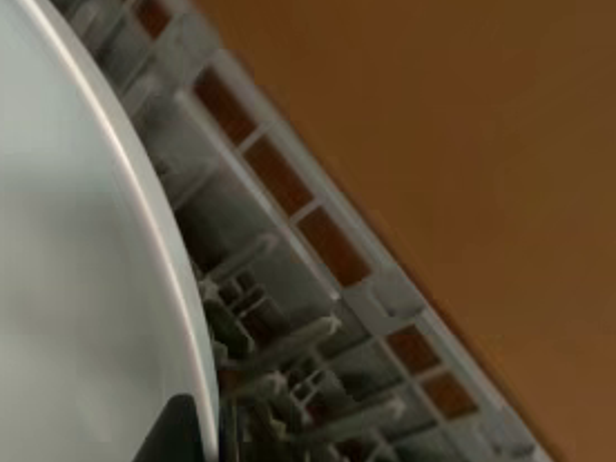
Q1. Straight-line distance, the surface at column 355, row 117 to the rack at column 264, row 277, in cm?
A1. 13.3 centimeters or so.

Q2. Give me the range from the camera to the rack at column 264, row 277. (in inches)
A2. About 17.6 inches.

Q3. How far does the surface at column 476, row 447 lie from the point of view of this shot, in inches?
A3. The camera is 17.4 inches from the surface at column 476, row 447.

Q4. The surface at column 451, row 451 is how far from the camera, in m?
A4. 0.444 meters from the camera.

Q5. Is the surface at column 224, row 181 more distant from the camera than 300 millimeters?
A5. yes

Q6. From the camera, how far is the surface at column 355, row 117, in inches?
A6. It's about 19.7 inches away.

